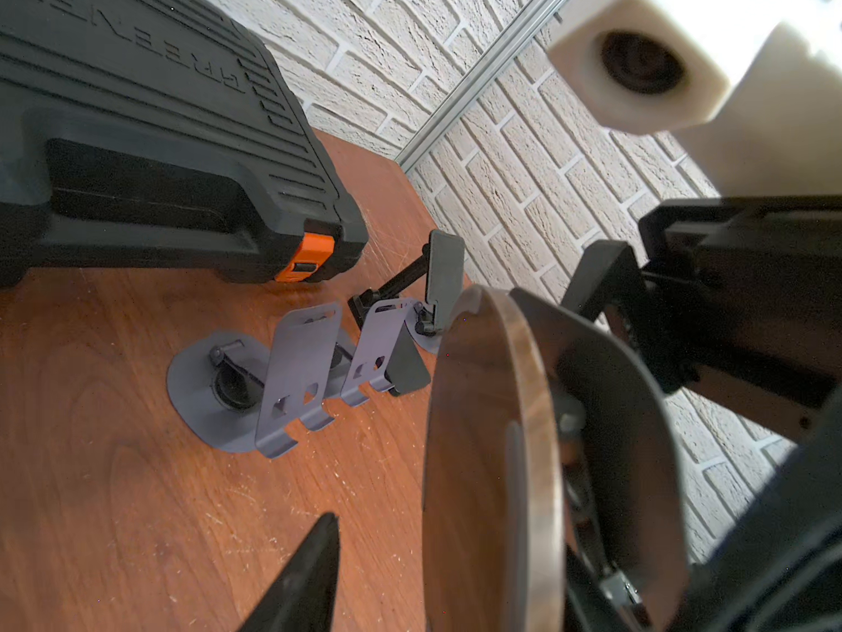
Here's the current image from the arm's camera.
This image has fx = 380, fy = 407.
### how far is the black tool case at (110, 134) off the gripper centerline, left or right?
18.2 centimeters to the left or so.

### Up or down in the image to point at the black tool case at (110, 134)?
Up, in the image.

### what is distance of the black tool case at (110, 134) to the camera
Looks like 21.0 centimeters.

